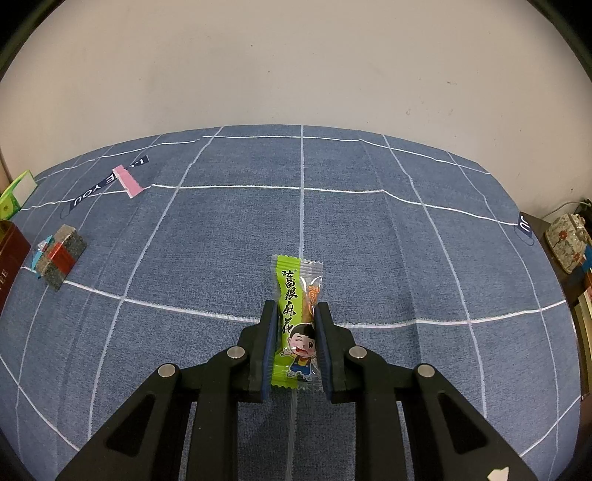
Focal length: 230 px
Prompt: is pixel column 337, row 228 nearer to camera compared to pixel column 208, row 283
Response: no

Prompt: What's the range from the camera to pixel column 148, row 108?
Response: 278 millimeters

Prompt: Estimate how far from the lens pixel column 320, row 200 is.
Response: 194 millimeters

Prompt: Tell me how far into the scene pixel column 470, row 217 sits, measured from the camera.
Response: 197 millimeters

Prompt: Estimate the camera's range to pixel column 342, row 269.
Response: 150 millimeters

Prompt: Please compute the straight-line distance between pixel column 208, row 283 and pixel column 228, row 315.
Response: 27 millimeters

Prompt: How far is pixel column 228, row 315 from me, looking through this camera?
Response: 127 millimeters

